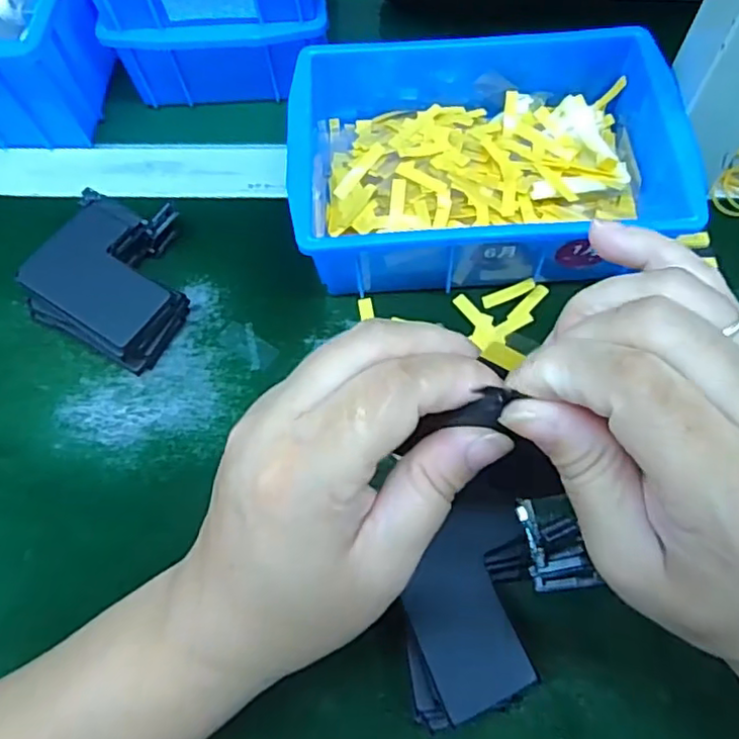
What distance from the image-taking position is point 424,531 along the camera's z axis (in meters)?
0.183

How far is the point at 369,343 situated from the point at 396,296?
174 mm

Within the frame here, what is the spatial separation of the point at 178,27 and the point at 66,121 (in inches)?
3.62

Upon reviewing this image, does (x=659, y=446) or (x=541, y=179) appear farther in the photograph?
(x=541, y=179)

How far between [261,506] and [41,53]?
0.304 metres

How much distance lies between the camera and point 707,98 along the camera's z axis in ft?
0.947

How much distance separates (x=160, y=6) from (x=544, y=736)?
40.5 centimetres

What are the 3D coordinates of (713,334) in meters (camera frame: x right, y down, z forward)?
(0.085, -0.009, 0.149)

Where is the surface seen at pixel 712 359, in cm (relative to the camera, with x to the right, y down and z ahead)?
(8.2, -0.3, 14.5)

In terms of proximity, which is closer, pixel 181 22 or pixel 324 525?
pixel 324 525

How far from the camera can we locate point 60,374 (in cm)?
34.2

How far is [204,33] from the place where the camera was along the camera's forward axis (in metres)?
0.354

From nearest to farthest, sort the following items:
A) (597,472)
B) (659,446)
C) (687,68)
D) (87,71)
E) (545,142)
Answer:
(659,446) < (597,472) < (687,68) < (545,142) < (87,71)

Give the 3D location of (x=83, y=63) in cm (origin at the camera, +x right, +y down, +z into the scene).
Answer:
(-17.5, -19.2, 38.2)

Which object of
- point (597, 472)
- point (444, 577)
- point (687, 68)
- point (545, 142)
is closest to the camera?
point (597, 472)

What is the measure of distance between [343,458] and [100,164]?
315 millimetres

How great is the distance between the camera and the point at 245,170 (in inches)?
15.39

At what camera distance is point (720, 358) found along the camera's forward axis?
14.6 centimetres

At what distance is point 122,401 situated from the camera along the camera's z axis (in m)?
0.334

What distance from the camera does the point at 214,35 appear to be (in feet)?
1.168

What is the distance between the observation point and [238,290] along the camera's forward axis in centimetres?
35.8

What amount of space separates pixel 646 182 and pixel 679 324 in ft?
0.707

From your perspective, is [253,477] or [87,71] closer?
[253,477]
